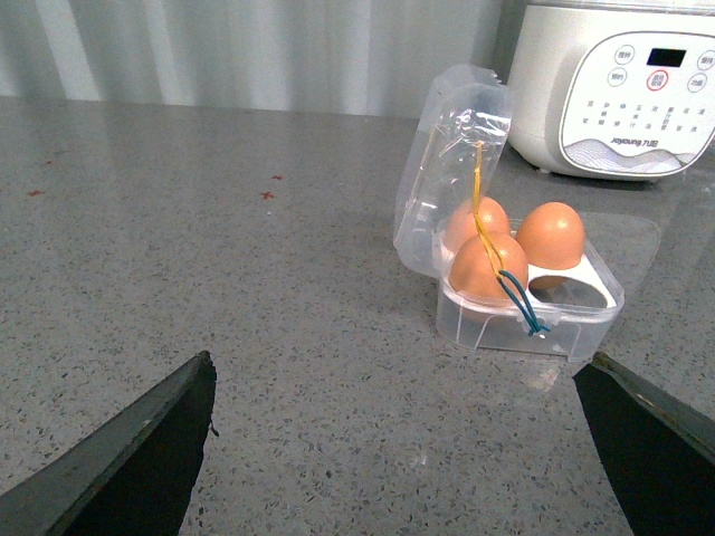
How far does the box at (493, 329) sit from the gripper fingertips?
Answer:
Something like 15.5 cm.
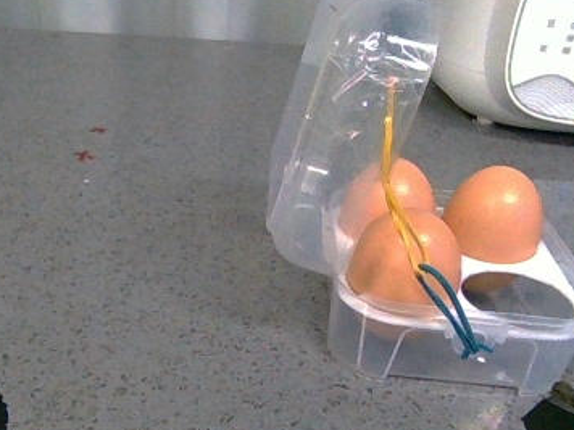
How far does the box at (534, 332) sit from the gripper fingertips?
Answer:
Something like 16.6 cm.
